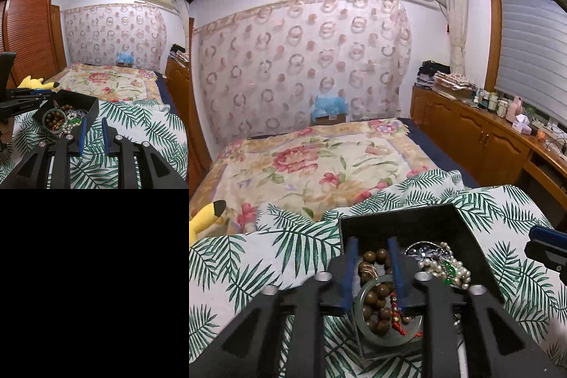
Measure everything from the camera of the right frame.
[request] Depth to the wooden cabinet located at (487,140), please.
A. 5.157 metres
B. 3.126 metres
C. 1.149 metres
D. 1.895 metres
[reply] C
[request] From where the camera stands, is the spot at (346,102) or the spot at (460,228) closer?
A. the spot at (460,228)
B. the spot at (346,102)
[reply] A
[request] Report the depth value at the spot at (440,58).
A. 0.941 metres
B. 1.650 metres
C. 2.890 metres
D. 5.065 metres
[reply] B
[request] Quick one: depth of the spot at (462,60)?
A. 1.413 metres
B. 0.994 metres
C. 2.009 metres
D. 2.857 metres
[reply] A
